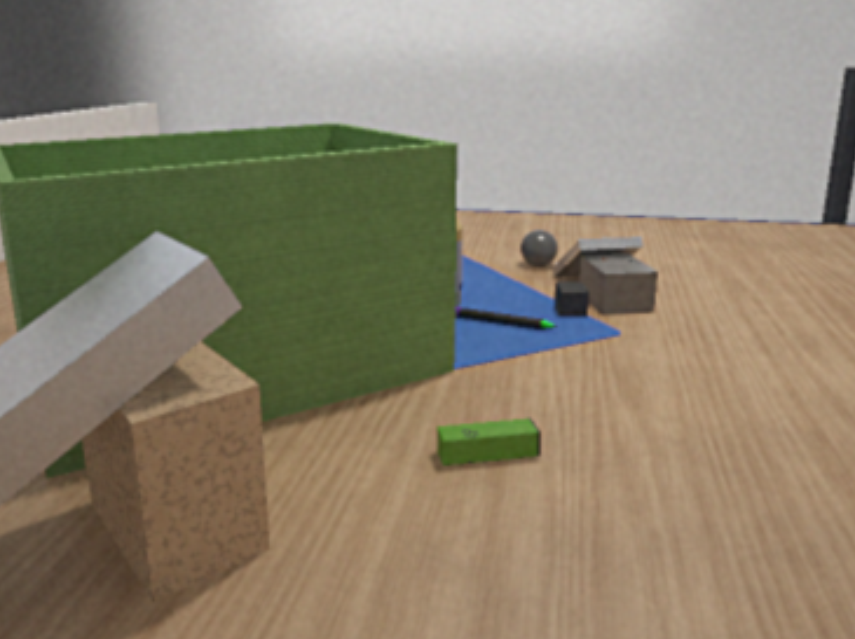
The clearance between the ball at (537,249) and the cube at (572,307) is 12.2 cm.
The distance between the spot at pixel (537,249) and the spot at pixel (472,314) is 18.1 cm.
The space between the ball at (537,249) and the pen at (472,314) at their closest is 16.9 cm.
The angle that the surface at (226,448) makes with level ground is 90°.
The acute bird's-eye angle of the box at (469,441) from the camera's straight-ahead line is 78°.
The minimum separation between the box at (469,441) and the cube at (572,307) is 22.7 cm.
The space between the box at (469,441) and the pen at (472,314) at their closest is 18.7 cm.
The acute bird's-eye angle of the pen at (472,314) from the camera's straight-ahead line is 67°.
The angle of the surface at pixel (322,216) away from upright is 0°.
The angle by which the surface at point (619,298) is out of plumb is 0°.
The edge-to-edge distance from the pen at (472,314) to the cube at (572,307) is 3.2 cm.
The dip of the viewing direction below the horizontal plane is 21°.
